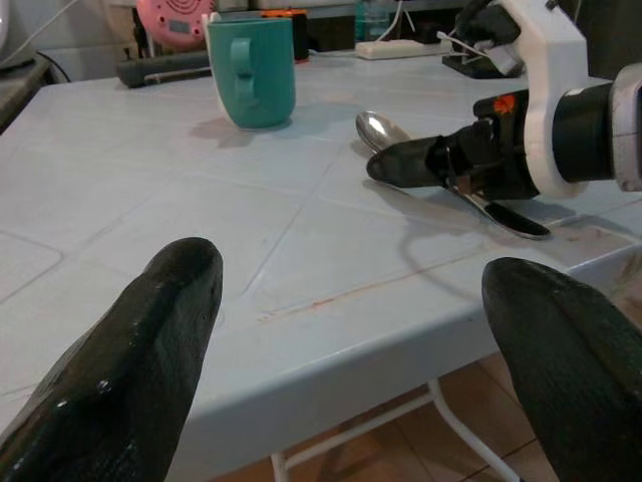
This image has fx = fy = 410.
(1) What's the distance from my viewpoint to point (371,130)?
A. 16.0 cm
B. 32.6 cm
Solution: B
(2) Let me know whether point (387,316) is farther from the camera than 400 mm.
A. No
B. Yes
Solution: A
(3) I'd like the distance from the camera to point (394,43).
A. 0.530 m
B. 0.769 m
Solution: B
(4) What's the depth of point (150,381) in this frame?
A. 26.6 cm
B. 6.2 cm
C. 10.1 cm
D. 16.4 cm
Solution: B
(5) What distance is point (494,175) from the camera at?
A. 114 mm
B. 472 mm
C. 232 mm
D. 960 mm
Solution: C
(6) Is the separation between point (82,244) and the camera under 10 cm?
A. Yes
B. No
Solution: B
